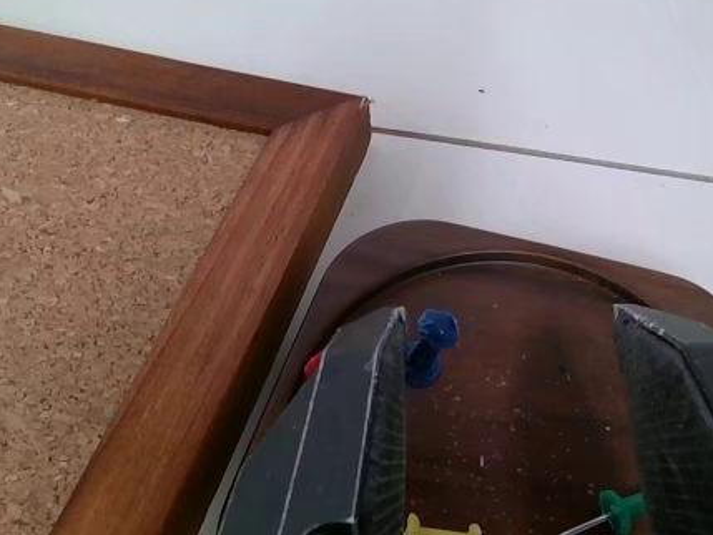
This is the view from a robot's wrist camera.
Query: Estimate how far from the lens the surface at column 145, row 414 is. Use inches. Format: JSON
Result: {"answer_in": 4.7}
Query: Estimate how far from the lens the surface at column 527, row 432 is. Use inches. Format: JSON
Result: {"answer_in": 4.7}
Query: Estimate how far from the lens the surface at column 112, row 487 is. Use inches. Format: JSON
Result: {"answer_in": 4.4}
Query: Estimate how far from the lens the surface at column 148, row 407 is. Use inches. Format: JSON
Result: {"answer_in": 4.7}
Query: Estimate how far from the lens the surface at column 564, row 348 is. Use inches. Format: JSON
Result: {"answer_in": 5.0}
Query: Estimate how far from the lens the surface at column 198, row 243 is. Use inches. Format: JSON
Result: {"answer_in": 5.7}
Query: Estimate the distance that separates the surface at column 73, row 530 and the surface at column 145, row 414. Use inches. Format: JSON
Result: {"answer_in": 0.8}
